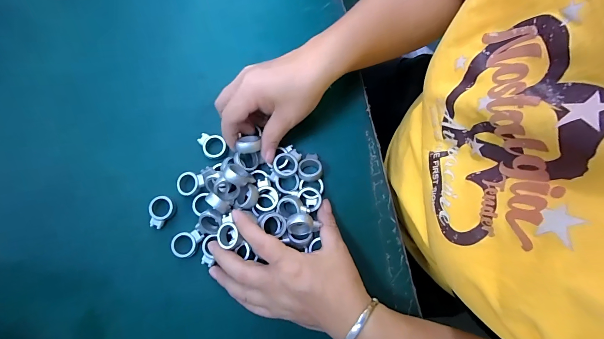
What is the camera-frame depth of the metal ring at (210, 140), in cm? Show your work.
Edge pixels: (198, 143), (226, 143)
Physical span parallel to the image plane ≈ 3.1 cm
Span in the image = 226 − 198 = 28 px
Focal length ≈ 310 px
Distance from the camera = focal length × physical span / span in the image = 310 × 3.1 / 28 = 34.3 cm
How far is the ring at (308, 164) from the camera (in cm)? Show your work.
Edge pixels: (310, 153), (310, 182)
Physical span parallel to the image plane ≈ 3.1 cm
Span in the image = 182 − 153 = 29 px
Distance from the camera = focal length × physical span / span in the image = 310 × 3.1 / 29 = 33.1 cm
